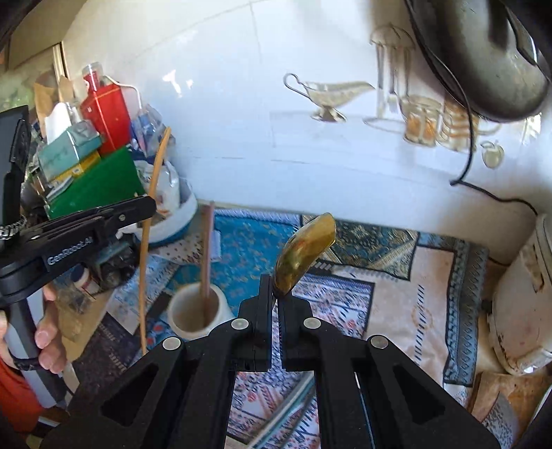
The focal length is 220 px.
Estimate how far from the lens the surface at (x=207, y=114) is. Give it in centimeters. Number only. 37.1
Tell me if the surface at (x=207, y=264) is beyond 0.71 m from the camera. no
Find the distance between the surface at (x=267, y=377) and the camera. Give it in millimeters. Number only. 267
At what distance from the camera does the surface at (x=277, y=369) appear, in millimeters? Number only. 276
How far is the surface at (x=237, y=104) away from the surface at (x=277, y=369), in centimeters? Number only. 44.4
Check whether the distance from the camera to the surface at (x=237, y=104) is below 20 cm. no
